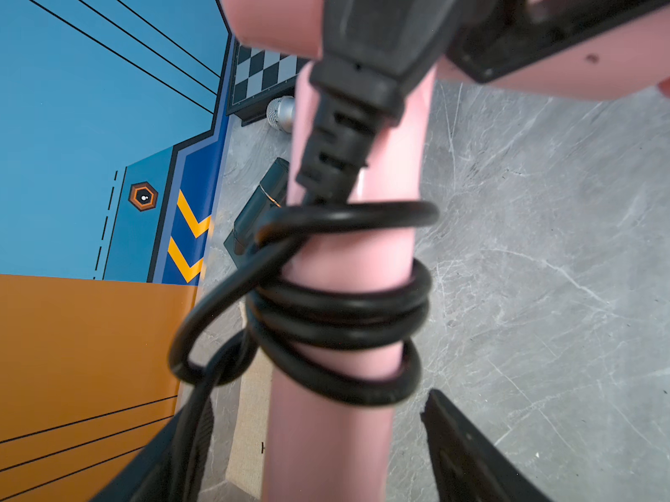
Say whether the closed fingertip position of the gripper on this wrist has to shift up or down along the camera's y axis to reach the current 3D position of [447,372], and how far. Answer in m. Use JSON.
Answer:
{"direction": "down", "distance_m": 0.063}

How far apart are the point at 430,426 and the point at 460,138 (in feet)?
0.951

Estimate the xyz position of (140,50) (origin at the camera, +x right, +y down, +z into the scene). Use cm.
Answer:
(-31.4, -30.4, 43.5)

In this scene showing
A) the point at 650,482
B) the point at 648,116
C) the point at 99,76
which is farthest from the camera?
the point at 99,76

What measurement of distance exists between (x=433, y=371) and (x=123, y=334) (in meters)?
0.476

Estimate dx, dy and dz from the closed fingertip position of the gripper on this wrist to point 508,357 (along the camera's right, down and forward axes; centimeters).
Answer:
(15.9, 3.9, 16.4)

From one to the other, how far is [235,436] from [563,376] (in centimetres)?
40.2

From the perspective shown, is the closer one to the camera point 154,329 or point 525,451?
point 525,451

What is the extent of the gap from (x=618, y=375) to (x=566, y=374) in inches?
1.19

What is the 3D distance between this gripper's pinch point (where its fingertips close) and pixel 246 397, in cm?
36.8

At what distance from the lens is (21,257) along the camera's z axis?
1.124 feet

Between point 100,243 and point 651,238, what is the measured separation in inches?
24.65

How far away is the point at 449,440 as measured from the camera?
81 millimetres

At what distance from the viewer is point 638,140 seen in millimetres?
237

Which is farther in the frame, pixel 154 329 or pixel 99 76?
pixel 154 329

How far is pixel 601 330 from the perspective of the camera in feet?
0.763

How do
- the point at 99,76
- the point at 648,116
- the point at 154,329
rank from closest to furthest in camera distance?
the point at 648,116 → the point at 99,76 → the point at 154,329

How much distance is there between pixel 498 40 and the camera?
6.0cm

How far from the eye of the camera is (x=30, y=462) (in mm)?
368

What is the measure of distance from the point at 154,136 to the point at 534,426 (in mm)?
612

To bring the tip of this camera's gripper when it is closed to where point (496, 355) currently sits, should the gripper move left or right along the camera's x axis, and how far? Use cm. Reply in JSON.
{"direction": "right", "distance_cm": 15.1}

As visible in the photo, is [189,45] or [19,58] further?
[189,45]

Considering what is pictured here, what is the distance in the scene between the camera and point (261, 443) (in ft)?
1.246

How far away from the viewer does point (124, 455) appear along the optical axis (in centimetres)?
46.8

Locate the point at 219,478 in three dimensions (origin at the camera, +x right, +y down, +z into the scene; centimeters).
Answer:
(-17.5, 32.2, 42.1)

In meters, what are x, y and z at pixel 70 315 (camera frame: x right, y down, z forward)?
(-0.384, 0.088, 0.390)

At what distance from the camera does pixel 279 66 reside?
42.5cm
